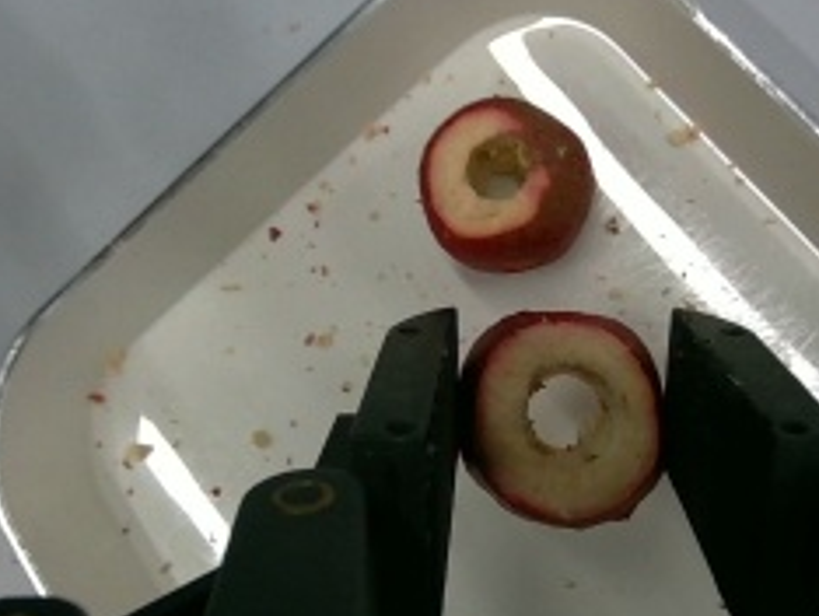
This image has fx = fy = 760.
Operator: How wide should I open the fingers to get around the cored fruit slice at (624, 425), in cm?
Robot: 2.1 centimeters.
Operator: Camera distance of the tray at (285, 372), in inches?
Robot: 5.7 inches.
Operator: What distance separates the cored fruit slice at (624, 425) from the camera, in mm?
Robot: 83 millimeters.
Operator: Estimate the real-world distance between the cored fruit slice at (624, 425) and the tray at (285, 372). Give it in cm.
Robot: 8.3 centimeters.
